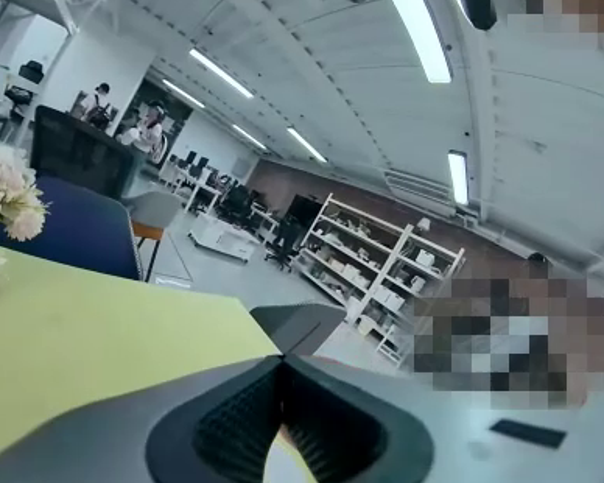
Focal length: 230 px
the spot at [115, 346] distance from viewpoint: 0.25 m
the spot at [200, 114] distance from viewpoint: 4.44 m
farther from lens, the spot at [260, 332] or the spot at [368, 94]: The spot at [368, 94]
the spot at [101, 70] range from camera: 2.94 m
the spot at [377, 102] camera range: 2.82 m
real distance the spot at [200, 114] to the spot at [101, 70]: 2.24 m
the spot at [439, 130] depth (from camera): 2.64 m
